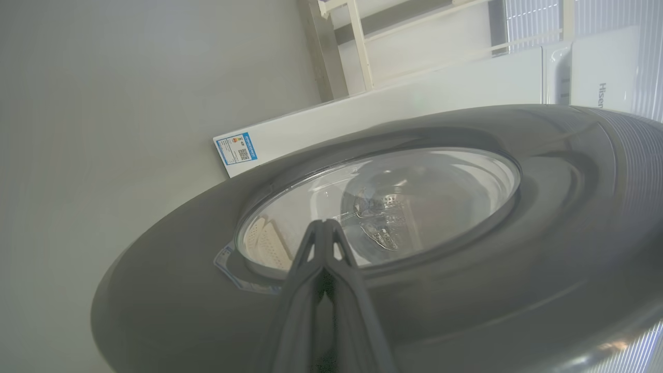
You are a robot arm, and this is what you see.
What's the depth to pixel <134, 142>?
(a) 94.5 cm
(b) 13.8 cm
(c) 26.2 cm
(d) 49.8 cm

d

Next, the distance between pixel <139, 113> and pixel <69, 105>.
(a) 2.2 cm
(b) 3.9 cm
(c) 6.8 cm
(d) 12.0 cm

d

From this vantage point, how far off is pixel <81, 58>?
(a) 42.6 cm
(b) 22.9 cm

a

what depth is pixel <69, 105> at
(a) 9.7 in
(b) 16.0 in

b

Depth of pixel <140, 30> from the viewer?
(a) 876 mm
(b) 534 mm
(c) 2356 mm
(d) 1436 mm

b

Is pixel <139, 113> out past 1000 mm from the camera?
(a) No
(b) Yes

a

